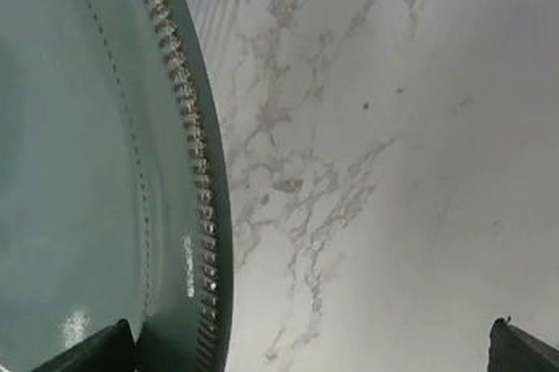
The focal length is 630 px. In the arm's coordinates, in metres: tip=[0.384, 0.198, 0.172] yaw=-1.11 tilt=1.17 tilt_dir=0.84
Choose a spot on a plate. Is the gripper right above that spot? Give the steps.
Plate: at (2, 106)
Spot straight below the gripper: (311, 340)
Gap right in the picture: about -0.065 m
Gap up in the picture: about 0.062 m
Picture right, in the arm's axes = (cos(yaw), sin(yaw)) = (cos(-1.11), sin(-1.11)) = (0.445, -0.896)
Picture up, in the arm's axes = (-sin(yaw), cos(yaw)) = (0.896, 0.445)
Move = gap right * picture right + gap up * picture up = -0.065 * (0.445, -0.896) + 0.062 * (0.896, 0.445) = (0.027, 0.086) m
New position = tip + move = (0.384, 0.198) + (0.027, 0.086) = (0.411, 0.284) m
Distance to move = sqrt(0.027^2 + 0.086^2) = 0.090 m
Lined up (within 0.02 m)? 0.090 >= 0.02, so no
